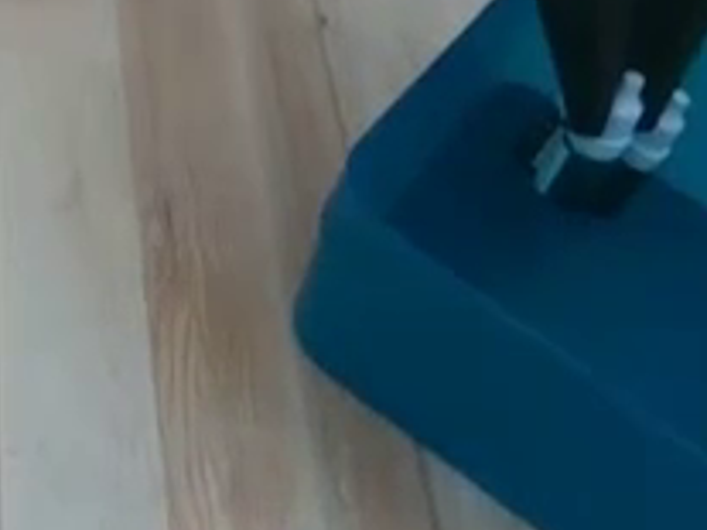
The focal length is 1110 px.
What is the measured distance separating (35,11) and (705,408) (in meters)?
0.254

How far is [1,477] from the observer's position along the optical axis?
0.269 metres

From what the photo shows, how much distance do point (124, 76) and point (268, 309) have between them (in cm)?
9.7

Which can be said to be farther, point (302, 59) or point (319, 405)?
point (302, 59)

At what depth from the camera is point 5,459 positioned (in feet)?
0.896

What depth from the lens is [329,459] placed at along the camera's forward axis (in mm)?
312

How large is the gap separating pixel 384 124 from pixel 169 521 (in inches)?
4.58

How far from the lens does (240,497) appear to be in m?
0.293

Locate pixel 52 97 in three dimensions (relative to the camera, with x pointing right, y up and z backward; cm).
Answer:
(-9.6, 5.4, -35.3)

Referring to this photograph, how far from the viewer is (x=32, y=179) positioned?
0.330 metres

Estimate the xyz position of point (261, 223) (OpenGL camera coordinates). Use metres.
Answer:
(-0.030, 0.012, -0.354)

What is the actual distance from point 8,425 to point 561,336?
182 millimetres

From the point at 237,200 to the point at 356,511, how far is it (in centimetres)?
10.8

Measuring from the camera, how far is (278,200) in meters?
0.363

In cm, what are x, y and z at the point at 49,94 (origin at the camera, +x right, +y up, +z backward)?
(-9.7, 5.5, -35.3)

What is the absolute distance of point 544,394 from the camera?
284 millimetres

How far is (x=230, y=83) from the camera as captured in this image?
1.268 ft

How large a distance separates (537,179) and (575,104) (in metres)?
0.067

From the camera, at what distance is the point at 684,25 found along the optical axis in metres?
0.340
